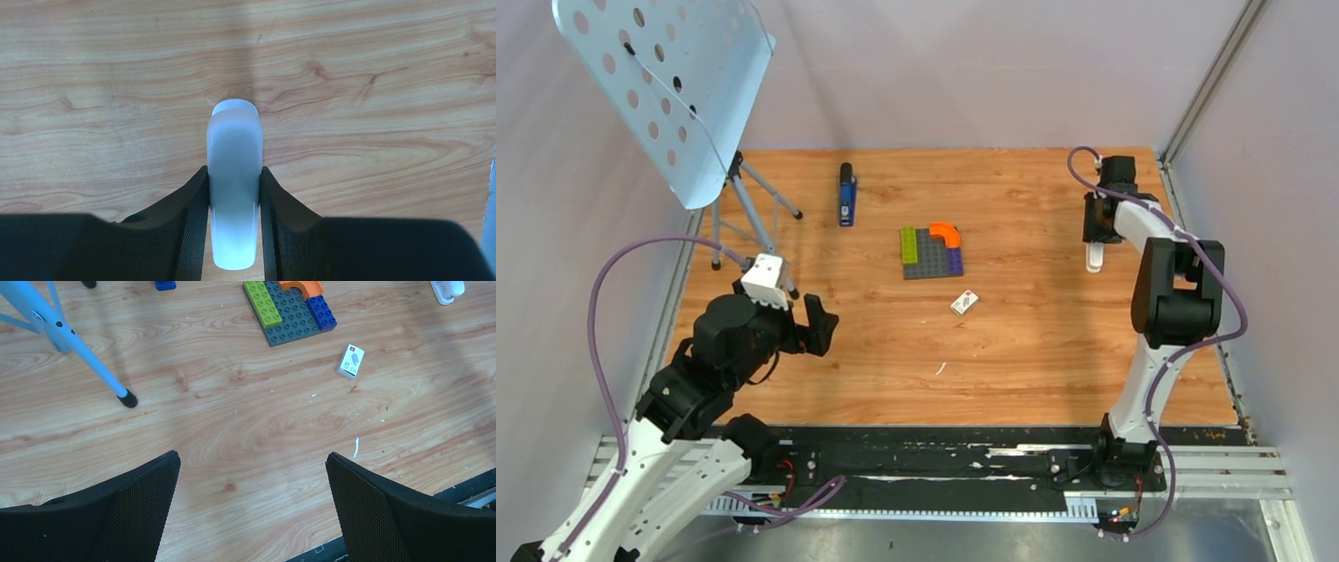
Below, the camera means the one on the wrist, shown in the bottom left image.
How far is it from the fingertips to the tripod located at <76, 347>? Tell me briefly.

Approximately 223 mm.

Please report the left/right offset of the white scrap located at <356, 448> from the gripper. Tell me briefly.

About 164 mm to the right.

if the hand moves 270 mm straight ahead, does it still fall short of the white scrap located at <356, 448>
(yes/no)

no

